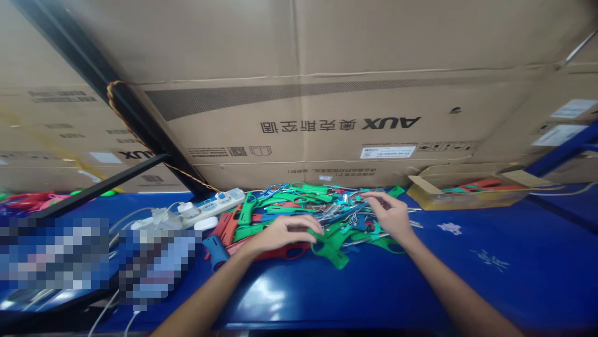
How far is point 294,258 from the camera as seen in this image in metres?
0.345

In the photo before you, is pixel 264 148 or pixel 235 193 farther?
pixel 235 193

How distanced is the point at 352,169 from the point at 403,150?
156 mm

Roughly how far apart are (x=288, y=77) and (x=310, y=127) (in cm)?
13.8

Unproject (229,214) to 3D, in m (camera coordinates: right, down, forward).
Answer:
(-0.227, 0.186, 0.454)

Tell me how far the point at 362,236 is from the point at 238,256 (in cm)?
29.7

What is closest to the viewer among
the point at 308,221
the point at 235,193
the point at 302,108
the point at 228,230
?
the point at 308,221

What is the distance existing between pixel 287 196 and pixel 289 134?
267 mm

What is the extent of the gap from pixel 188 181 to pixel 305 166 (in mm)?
398

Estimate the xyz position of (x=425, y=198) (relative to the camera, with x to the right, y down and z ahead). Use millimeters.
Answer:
(368, 119, 455)

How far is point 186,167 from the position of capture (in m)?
0.478

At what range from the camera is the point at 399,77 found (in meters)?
0.292

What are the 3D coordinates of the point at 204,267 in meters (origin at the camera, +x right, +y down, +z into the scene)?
(-0.223, 0.293, 0.339)

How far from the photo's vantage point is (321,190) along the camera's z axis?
50.7 cm

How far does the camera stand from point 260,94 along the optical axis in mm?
322

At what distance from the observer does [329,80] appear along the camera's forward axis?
0.971 ft

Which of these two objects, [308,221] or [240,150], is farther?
[240,150]

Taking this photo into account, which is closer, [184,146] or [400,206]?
[400,206]

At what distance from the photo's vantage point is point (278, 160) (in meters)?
0.459

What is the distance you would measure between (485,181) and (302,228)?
66.0cm

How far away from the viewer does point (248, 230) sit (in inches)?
16.11

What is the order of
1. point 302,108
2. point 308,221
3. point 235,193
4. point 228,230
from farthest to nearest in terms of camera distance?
point 235,193, point 228,230, point 302,108, point 308,221

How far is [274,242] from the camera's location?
0.282 metres
